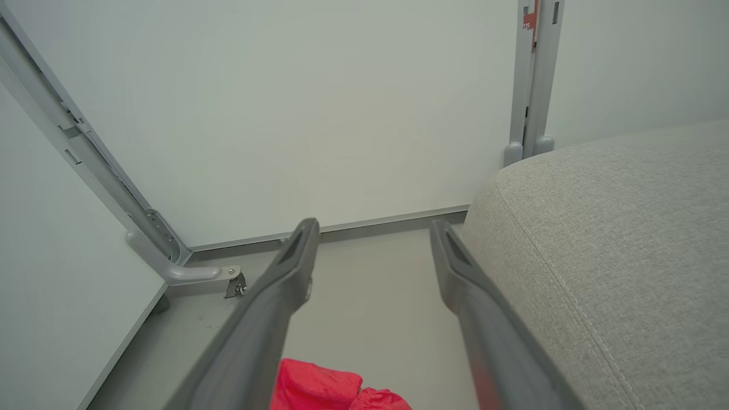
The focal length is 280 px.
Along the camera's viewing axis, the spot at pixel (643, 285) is 0.20 m out.
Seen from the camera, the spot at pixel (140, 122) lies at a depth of 0.63 m.
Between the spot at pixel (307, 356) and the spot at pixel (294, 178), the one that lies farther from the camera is the spot at pixel (294, 178).
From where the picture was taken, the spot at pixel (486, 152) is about 0.65 m away.
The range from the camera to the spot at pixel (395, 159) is 0.67 m.
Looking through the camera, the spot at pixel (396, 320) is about 0.60 m away.
